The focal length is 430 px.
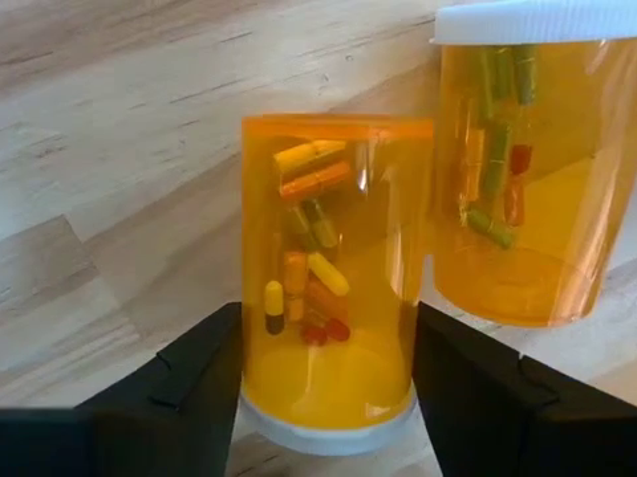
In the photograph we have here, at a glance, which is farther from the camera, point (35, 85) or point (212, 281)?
point (212, 281)

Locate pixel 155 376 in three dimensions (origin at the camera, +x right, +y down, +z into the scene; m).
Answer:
(-0.025, 0.022, 0.065)

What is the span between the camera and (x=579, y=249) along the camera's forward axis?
0.319 ft

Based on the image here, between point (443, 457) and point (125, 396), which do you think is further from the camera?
point (443, 457)

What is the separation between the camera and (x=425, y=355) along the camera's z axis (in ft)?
0.306

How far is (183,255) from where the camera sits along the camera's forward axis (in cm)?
11.1

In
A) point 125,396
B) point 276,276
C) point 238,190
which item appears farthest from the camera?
point 238,190

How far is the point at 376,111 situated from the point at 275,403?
0.073 meters

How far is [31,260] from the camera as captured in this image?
101mm

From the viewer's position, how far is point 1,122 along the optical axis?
3.51 inches

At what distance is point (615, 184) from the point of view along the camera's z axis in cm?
9.2

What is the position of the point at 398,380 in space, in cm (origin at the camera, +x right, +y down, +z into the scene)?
(1.6, 3.0, 9.0)

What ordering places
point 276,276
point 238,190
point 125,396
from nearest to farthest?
point 125,396, point 276,276, point 238,190

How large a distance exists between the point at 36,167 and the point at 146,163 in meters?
0.025

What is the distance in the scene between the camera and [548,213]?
9.7 centimetres

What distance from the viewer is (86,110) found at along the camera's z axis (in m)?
0.093

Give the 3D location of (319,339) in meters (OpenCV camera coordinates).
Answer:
(0.000, 0.020, 0.085)

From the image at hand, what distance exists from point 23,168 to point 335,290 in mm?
76

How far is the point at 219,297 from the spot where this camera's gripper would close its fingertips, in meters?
0.031

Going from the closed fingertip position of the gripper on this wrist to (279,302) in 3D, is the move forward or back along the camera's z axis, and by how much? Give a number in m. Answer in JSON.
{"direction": "back", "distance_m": 0.025}

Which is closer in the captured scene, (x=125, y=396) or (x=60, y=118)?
(x=125, y=396)

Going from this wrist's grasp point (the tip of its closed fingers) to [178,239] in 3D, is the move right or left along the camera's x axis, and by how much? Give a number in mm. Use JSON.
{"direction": "left", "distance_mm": 38}

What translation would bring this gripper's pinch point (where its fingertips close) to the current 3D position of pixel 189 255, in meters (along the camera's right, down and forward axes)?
(-0.036, -0.016, 0.002)

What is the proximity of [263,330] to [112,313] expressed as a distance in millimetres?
50

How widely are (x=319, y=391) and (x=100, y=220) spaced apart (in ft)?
0.218

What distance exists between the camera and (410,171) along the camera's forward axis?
0.083 metres

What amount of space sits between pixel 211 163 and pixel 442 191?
0.059 metres
